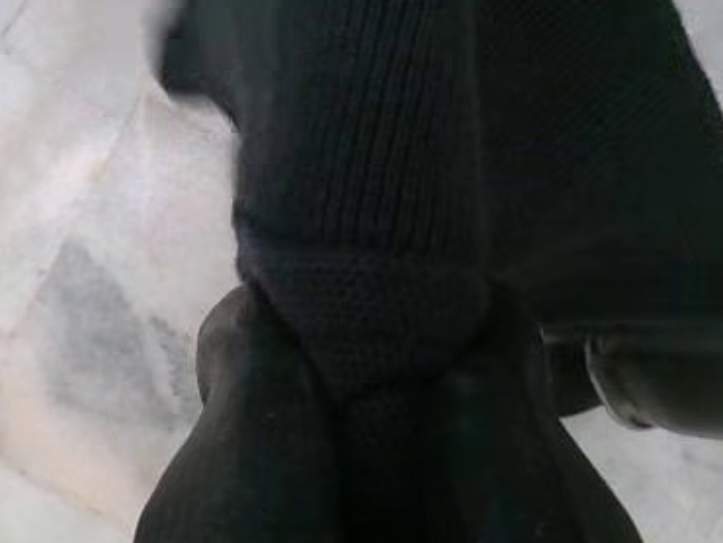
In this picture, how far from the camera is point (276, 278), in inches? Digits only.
2.8
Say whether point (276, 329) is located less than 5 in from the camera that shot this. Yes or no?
Yes.
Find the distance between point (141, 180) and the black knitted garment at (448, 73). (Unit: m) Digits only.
0.770
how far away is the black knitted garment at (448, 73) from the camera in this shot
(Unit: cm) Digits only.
7.1
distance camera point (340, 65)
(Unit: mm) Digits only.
70
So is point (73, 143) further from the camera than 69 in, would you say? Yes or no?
No.
